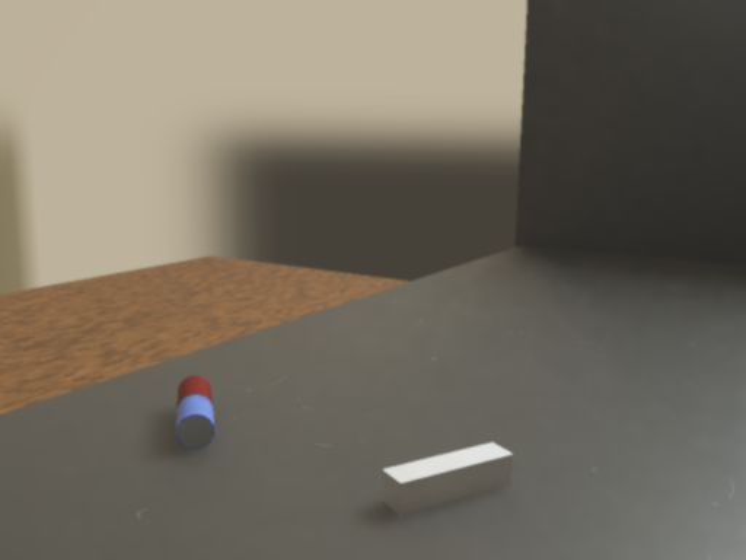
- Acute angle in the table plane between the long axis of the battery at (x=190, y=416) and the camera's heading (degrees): 14°
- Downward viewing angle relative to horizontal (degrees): 11°
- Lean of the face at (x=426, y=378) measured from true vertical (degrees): 90°
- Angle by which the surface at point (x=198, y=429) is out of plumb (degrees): 0°
